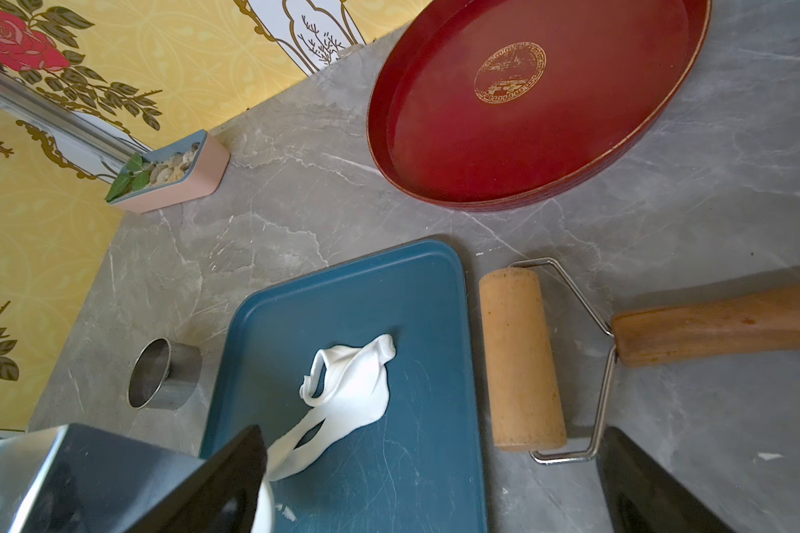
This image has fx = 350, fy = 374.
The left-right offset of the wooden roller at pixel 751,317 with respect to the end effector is 15cm to the right.
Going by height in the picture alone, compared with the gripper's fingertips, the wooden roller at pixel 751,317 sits higher.
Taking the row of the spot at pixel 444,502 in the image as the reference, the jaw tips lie above it.
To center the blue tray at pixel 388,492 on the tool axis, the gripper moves 3cm to the left and 15cm down.
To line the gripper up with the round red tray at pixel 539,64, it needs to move 10cm to the right.
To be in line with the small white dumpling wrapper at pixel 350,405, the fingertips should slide 6cm to the left.
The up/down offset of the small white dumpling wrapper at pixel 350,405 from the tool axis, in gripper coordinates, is 13cm down.
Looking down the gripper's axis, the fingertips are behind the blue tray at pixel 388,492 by 8cm.
